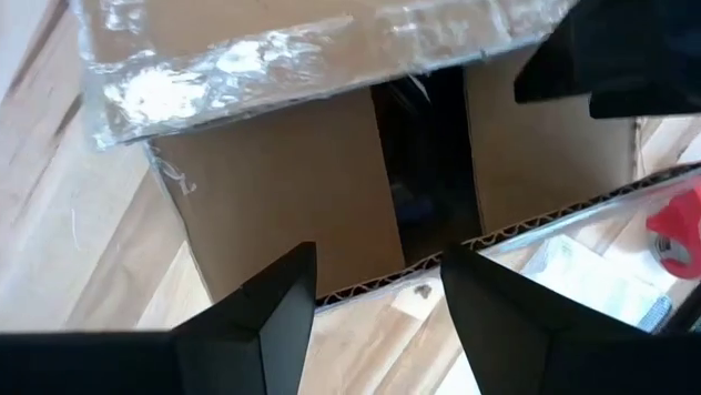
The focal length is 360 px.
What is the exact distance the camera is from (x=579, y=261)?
13.81 inches

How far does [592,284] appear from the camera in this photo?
36.4cm

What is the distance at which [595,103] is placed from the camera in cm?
17.6

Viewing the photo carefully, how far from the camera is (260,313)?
2.51 inches

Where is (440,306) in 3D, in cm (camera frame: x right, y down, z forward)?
(8.3, 10.0, 33.2)

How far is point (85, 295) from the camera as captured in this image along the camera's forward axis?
260mm

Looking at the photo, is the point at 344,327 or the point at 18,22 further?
the point at 344,327

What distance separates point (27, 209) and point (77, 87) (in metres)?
0.089

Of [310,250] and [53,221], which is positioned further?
[53,221]

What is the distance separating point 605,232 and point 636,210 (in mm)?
37

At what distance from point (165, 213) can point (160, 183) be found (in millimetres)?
22

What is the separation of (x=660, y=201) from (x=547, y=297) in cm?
38.1

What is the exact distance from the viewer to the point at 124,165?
241 mm

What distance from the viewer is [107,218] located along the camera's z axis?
0.814 feet

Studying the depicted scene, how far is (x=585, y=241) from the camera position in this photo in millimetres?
346

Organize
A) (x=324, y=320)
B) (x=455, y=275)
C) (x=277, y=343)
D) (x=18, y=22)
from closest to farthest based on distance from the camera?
(x=277, y=343)
(x=455, y=275)
(x=18, y=22)
(x=324, y=320)

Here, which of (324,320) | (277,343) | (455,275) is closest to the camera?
(277,343)

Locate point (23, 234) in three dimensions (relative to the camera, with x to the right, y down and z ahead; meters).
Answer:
(-0.220, 0.025, 0.239)

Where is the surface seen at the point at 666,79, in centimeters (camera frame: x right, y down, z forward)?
(8.4, -3.2, 9.7)

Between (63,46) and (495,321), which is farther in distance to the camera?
(63,46)

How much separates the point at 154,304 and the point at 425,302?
224mm

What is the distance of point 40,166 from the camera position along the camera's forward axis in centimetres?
23.0

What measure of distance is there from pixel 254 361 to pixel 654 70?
0.122 meters
